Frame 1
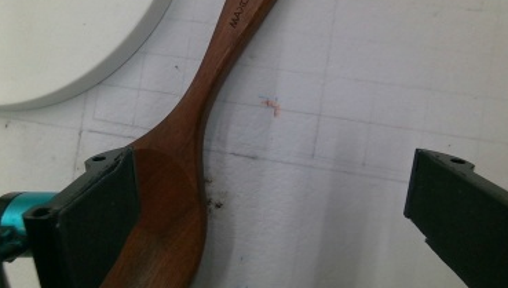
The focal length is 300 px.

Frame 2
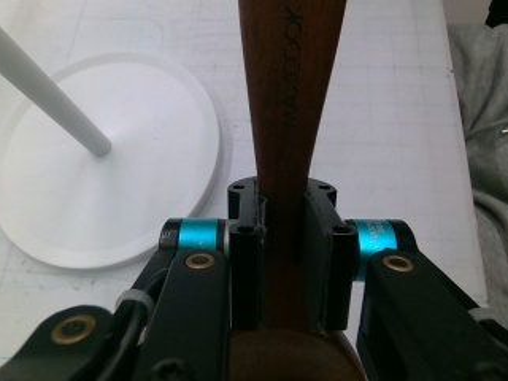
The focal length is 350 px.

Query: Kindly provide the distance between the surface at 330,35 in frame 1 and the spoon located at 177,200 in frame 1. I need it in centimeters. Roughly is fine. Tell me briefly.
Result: About 11 cm apart.
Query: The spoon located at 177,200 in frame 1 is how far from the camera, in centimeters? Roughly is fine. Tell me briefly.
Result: 14 cm from the camera.
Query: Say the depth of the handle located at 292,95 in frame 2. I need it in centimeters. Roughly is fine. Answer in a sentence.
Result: I'd estimate 8 cm.
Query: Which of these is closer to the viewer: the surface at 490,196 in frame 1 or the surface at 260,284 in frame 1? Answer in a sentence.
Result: The closer one is the surface at 490,196 in frame 1.
